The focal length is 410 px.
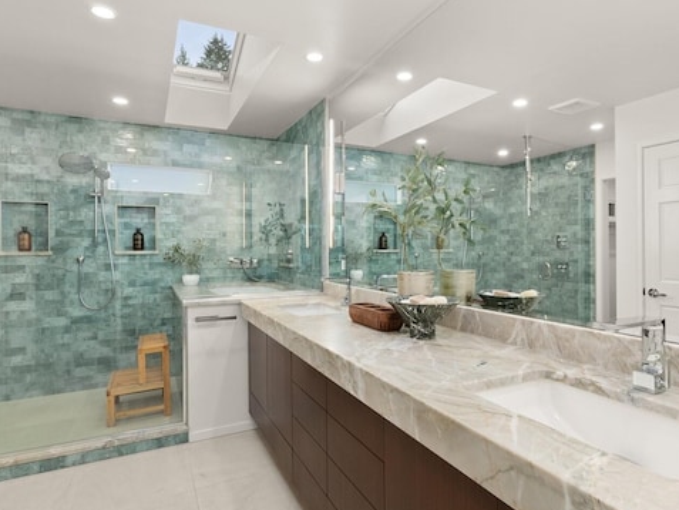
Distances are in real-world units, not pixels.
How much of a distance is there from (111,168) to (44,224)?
0.71 metres

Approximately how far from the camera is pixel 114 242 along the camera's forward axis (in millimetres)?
3817

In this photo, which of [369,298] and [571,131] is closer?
[571,131]

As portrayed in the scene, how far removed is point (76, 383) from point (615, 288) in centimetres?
406

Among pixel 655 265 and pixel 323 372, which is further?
pixel 323 372

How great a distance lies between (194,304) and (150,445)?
92cm

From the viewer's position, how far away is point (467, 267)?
178 centimetres

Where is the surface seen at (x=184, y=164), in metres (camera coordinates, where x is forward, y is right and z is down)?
(3.96, -1.45, -0.85)

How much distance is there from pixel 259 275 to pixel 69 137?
2.01 metres

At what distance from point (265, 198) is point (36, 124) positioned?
6.33 feet

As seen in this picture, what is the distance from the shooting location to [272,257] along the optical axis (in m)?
4.17

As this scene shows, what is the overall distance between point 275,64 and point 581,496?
8.63 feet

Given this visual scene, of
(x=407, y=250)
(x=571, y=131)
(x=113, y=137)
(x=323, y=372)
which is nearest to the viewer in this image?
(x=571, y=131)

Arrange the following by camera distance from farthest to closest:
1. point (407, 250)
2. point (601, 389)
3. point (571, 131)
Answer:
point (407, 250) > point (571, 131) > point (601, 389)

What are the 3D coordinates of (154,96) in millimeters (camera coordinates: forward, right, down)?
(3188, -1386, -1197)

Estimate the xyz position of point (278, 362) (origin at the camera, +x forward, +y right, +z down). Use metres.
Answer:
(2.22, -0.32, 0.57)

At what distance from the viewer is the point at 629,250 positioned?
3.67 feet

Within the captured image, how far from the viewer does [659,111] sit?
1.02 m

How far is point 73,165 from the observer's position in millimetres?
3651

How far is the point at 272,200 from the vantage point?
13.2 ft

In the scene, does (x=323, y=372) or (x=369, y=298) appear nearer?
(x=323, y=372)

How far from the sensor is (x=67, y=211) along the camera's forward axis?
3682 mm

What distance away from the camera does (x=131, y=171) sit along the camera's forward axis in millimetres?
3831
